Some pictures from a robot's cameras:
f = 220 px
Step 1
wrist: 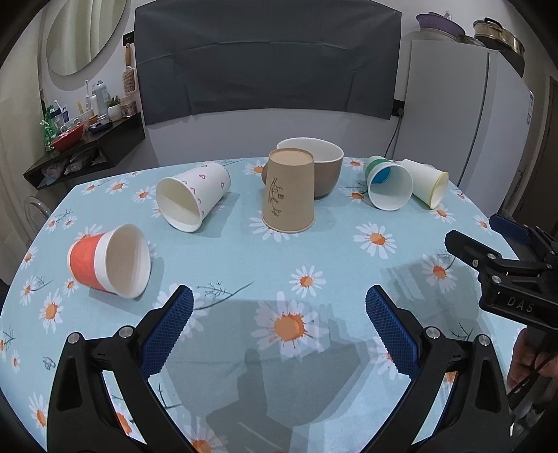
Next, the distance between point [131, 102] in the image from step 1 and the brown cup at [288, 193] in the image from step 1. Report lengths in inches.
~37 in
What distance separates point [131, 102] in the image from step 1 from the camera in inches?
~26 in
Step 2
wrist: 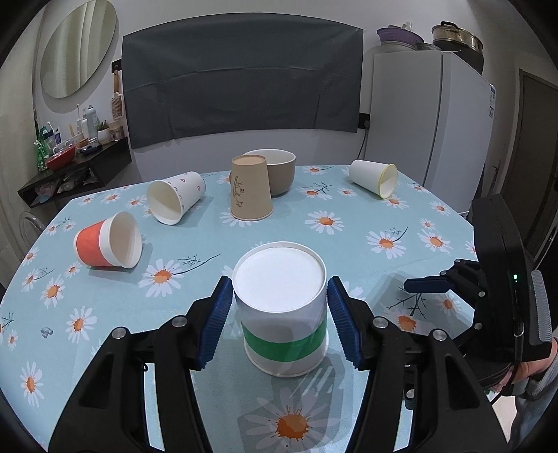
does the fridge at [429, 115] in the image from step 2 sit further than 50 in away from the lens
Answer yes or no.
no
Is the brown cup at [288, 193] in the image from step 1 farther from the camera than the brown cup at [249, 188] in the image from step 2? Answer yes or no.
no
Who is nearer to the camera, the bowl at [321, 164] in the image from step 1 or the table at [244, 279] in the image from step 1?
the table
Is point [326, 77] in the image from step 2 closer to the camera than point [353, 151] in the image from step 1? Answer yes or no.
yes
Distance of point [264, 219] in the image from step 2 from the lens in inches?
~13 in
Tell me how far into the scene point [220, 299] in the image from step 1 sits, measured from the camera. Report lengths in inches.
~8 in
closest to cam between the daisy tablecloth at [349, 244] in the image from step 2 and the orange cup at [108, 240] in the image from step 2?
the orange cup
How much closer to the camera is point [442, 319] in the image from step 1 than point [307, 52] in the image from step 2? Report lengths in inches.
22 in
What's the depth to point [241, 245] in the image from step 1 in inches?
~10 in
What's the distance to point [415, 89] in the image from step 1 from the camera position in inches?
~27 in
